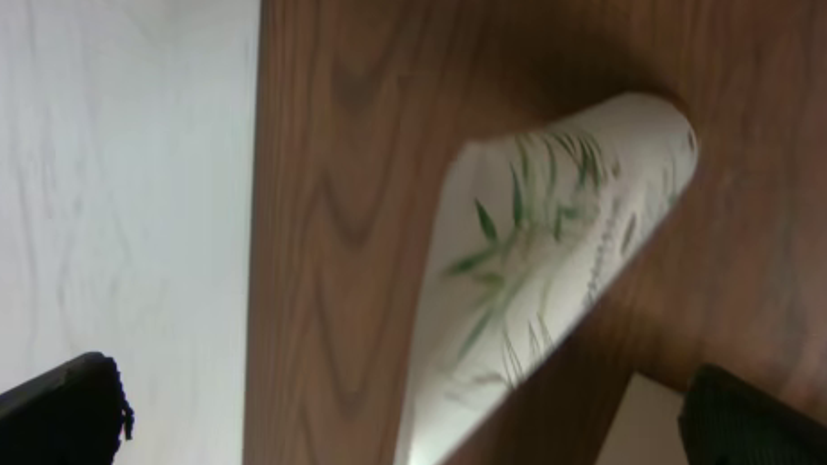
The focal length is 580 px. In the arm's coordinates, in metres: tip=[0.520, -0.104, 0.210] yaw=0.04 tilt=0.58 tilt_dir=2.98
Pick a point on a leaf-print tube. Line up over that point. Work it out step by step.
Leaf-print tube: at (562, 191)
Going straight down, the gripper lands at: (446, 356)
Offset right in the picture ≈ 0.010 m
Offset up in the picture ≈ 0.027 m
Picture right, in the arm's axes = (cos(yaw), sin(yaw)) = (cos(0.04), sin(0.04)) = (0.999, 0.040)
Picture up, in the arm's axes = (-sin(yaw), cos(yaw)) = (-0.040, 0.999)
Move = offset right × picture right + offset up × picture up = 0.010 × (0.999, 0.040) + 0.027 × (-0.040, 0.999) = (0.009, 0.027) m
New position = tip + move = (0.520, -0.104) + (0.009, 0.027) = (0.529, -0.077) m
Distance to move = √(0.009² + 0.027²) = 0.028 m
Lined up before moving (within 0.02 m)? 0.028 ≥ 0.02, so no
